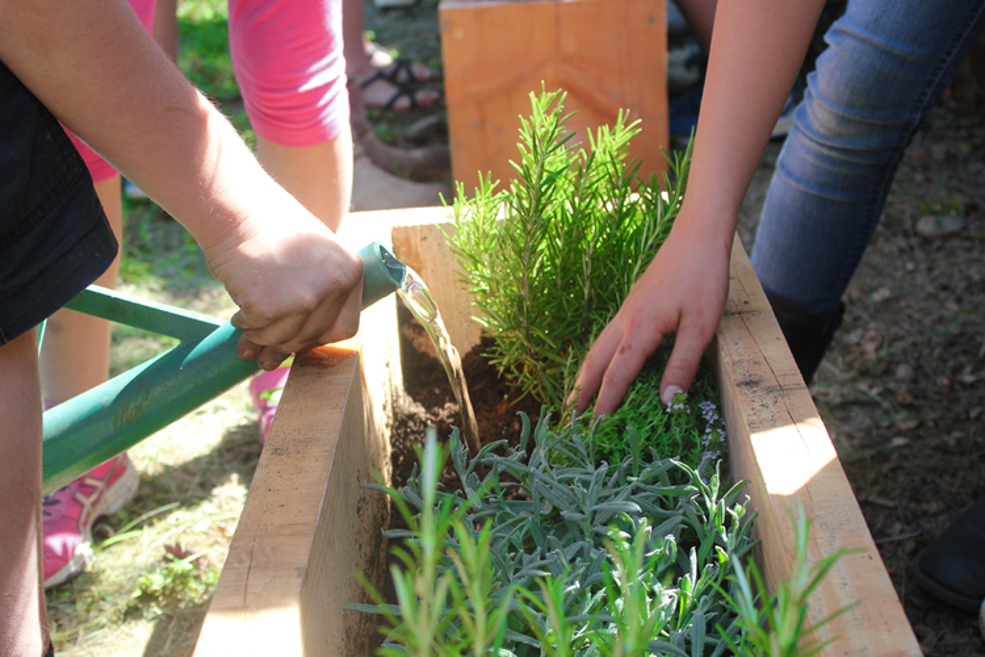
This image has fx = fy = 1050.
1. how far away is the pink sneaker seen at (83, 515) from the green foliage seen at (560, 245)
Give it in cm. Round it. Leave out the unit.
72
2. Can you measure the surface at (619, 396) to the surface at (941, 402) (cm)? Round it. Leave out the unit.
78
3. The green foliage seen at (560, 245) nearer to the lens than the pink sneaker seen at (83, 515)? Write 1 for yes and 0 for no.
1
